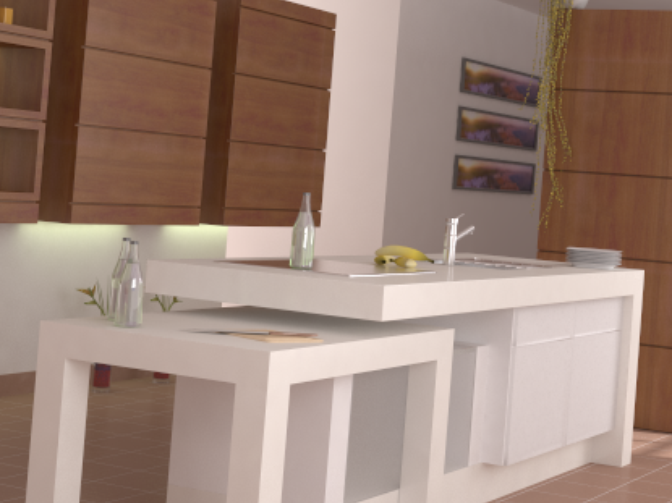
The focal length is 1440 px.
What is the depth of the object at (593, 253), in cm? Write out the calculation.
Opposite edges: (565, 250), (622, 255)
True size ≈ 23.2 cm
Size in the image = √((622 - 565)² + (255 - 250)²) = 57 px
Distance from the camera = focal length · true size / size in the image = 1440 · 23.2 / 57 = 586.1 cm
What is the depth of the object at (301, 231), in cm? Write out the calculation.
Opposite edges: (306, 192), (301, 269)
True size ≈ 23.5 cm
Size in the image = √((306 - 301)² + (269 - 192)²) = 77 px
Distance from the camera = focal length · true size / size in the image = 1440 · 23.5 / 77 = 439.5 cm
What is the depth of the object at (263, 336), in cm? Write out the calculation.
Opposite edges: (222, 334), (318, 335)
True size ≈ 25.7 cm
Size in the image = √((318 - 222)² + (335 - 334)²) = 96 px
Distance from the camera = focal length · true size / size in the image = 1440 · 25.7 / 96 = 385.5 cm
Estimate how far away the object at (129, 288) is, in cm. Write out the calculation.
Opposite edges: (135, 241), (125, 326)
True size ≈ 23.1 cm
Size in the image = √((135 - 125)² + (326 - 241)²) = 86 px
Distance from the camera = focal length · true size / size in the image = 1440 · 23.1 / 86 = 386.8 cm
